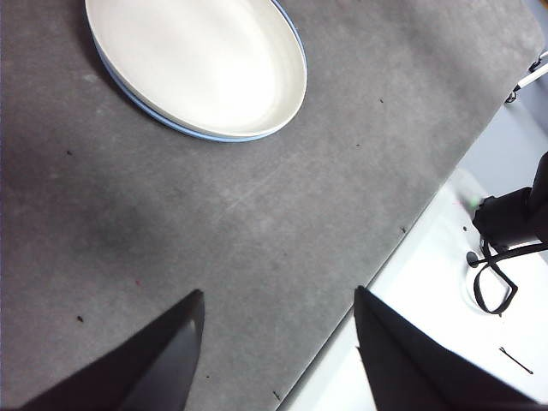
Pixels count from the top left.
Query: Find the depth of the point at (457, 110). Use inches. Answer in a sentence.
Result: Relative to the camera, the point at (457, 110) sits at a depth of 21.4 in.
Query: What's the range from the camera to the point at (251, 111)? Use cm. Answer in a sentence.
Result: The z-distance from the camera to the point at (251, 111) is 37.8 cm.
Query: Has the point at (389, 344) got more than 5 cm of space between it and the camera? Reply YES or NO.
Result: YES
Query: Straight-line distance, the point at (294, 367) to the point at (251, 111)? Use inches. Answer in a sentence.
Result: The distance separating the point at (294, 367) and the point at (251, 111) is roughly 9.3 in.
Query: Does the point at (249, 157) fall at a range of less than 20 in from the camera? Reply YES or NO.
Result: YES
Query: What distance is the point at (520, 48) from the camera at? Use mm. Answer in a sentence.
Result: The estimated depth of the point at (520, 48) from the camera is 686 mm.
